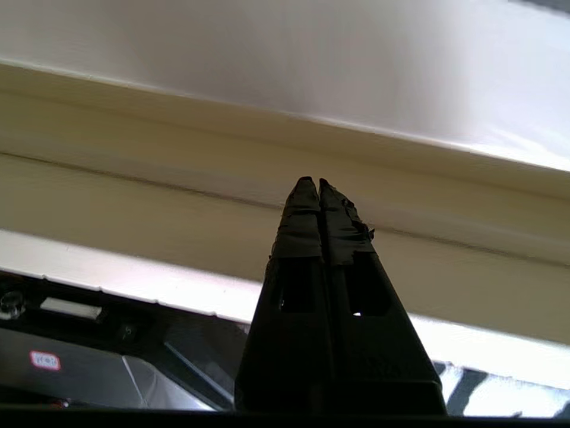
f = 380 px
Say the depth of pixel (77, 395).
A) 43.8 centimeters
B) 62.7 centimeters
A
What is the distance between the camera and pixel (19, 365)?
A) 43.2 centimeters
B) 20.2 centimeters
A
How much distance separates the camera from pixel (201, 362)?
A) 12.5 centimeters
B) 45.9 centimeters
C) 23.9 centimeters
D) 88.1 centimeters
B
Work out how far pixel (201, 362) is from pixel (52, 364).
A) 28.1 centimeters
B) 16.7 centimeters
B
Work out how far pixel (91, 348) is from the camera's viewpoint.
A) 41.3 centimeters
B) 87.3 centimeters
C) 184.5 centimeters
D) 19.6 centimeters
A
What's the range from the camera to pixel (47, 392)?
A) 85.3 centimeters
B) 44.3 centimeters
B
